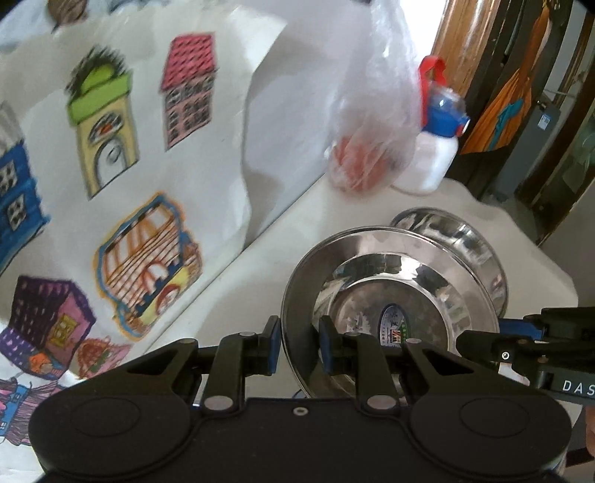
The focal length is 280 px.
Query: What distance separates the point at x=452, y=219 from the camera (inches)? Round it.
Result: The point at x=452, y=219 sits about 12 inches away.
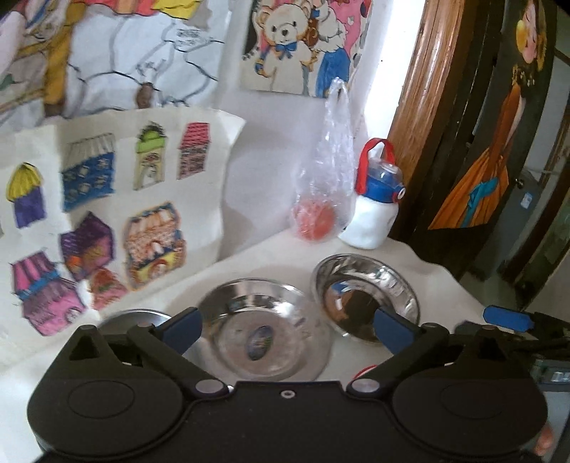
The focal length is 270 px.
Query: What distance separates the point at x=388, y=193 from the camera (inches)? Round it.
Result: The point at x=388, y=193 sits about 17 inches away.
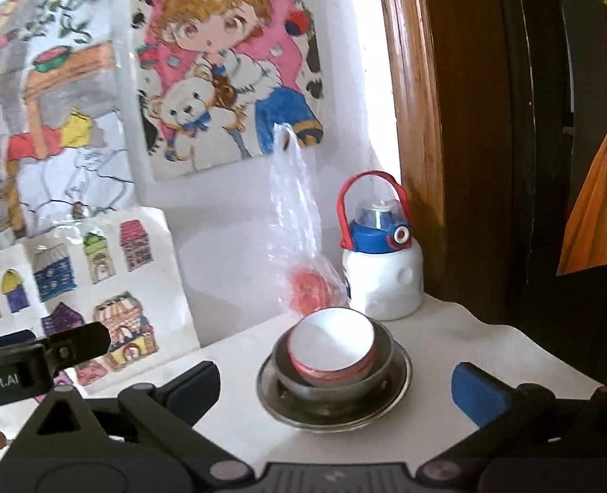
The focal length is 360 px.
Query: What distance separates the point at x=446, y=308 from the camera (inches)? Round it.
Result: The point at x=446, y=308 sits about 19 inches away.
